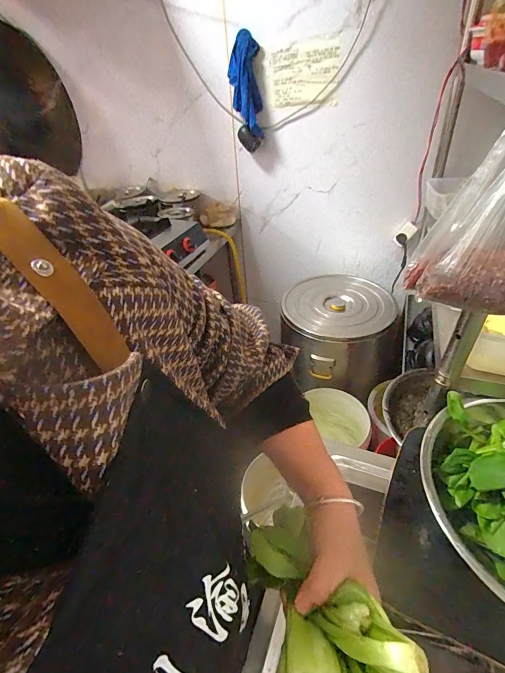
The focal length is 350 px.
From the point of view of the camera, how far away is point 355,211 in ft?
5.086

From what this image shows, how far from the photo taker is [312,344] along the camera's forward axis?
135.5cm

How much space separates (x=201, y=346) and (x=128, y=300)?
0.127 meters

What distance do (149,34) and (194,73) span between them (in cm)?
22.2

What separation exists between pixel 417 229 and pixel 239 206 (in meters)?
0.787

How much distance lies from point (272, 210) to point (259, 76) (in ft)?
1.637

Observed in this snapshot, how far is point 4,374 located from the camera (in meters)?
0.157

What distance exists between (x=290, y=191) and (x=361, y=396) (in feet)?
3.115

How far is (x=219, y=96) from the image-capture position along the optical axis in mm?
1400

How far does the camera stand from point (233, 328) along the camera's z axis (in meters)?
0.392

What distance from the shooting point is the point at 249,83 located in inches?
52.53

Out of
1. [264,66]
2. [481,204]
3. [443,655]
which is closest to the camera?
[481,204]

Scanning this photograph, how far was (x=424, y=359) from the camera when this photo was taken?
1.193m

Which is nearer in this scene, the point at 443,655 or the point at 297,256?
the point at 443,655

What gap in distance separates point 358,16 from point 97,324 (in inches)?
59.26

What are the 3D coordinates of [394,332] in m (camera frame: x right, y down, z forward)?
(0.540, -0.017, 1.324)

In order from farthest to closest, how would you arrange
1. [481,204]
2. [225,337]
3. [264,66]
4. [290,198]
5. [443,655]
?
[290,198]
[264,66]
[443,655]
[481,204]
[225,337]

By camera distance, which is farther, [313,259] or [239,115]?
[313,259]

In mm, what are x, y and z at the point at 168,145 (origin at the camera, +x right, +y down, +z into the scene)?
(-385, -880, 1600)

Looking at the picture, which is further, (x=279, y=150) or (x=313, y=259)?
(x=313, y=259)

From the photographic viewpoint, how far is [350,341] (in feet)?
4.253

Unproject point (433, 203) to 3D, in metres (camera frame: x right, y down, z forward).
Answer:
(0.653, -0.482, 1.259)

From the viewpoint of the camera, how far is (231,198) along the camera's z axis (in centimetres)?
163.1
